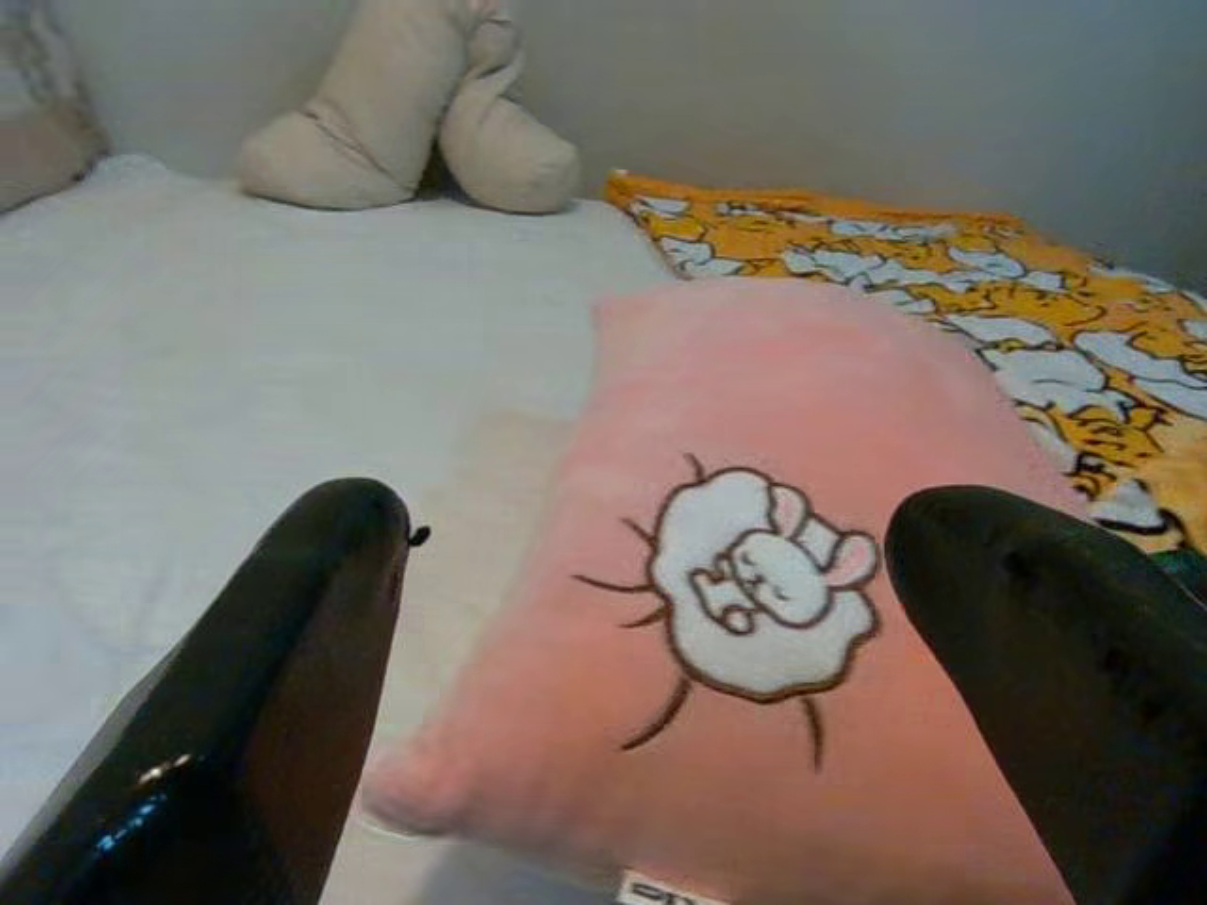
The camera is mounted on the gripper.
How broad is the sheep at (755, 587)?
It's about 6.9 centimeters across.
